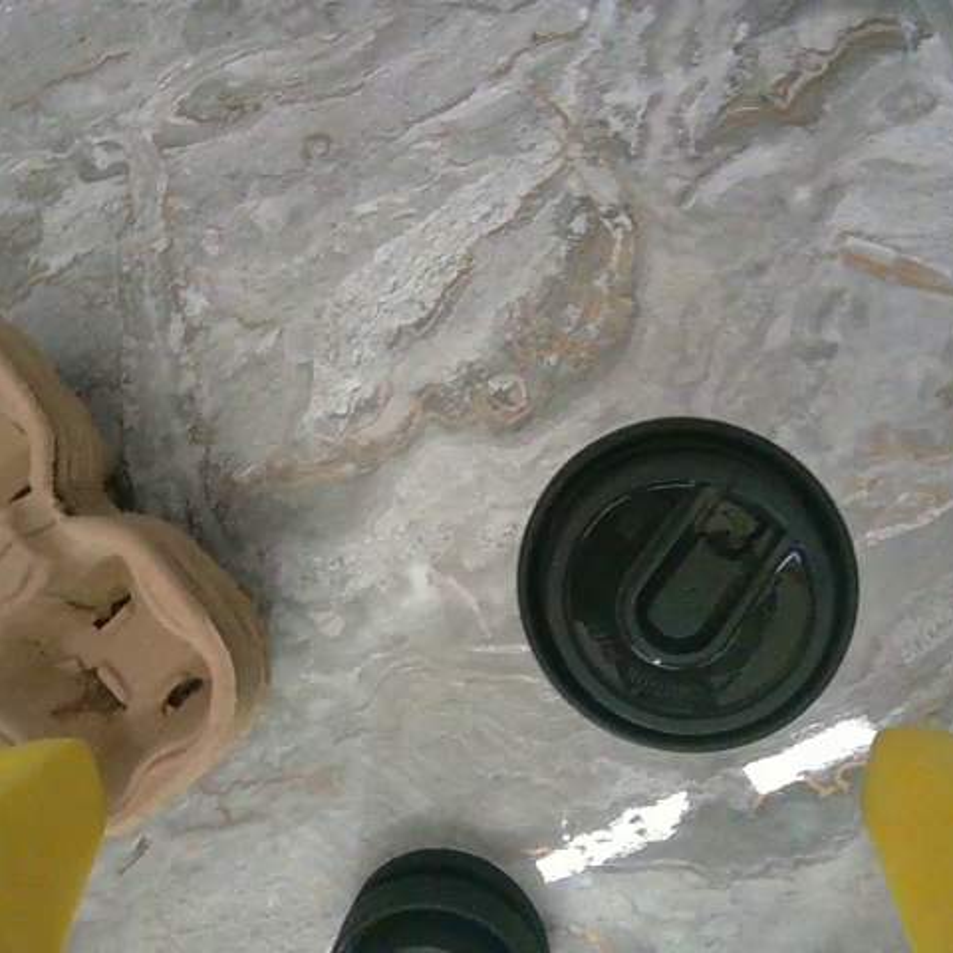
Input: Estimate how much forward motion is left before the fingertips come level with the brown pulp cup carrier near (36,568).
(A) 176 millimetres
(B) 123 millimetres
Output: (A) 176 millimetres
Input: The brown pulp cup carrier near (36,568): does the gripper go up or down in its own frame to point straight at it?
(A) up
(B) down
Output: (B) down
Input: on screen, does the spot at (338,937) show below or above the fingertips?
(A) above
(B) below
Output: (B) below
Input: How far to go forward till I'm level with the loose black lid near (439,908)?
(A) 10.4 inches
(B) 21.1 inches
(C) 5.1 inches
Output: (C) 5.1 inches
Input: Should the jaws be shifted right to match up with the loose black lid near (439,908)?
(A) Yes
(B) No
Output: (B) No
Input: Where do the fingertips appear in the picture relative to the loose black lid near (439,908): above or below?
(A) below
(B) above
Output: (B) above
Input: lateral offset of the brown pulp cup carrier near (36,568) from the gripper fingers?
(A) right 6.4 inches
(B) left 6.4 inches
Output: (B) left 6.4 inches
